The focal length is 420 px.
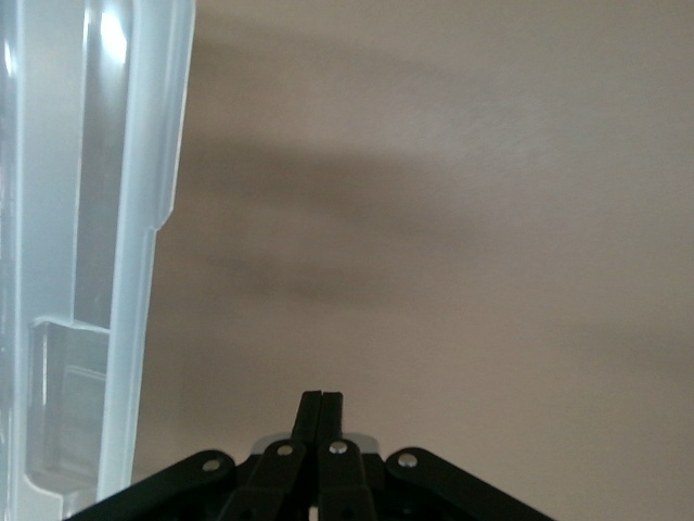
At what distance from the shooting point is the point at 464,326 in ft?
1.085

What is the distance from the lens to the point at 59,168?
171 mm

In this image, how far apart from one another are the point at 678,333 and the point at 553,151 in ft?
0.555

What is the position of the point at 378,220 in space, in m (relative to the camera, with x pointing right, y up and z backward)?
(0.022, 0.031, -0.319)

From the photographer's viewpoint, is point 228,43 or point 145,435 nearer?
point 228,43

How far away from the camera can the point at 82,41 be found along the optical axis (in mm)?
162

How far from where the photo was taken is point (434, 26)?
0.284 metres

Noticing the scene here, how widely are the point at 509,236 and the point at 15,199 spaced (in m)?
0.291

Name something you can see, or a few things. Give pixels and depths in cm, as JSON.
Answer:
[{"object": "ribbed lid", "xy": [119, 271], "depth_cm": 15.1}]

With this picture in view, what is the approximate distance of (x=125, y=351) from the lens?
0.529ft

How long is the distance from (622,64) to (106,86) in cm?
30.7

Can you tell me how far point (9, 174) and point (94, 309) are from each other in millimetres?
63

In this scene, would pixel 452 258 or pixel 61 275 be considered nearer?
pixel 61 275

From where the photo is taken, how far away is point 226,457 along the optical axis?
0.114m

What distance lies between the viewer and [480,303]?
325 millimetres

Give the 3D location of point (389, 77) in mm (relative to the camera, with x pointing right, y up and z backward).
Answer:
(28, 130, -295)

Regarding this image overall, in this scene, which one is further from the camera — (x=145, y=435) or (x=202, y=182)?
(x=145, y=435)

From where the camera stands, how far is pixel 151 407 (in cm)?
37.6
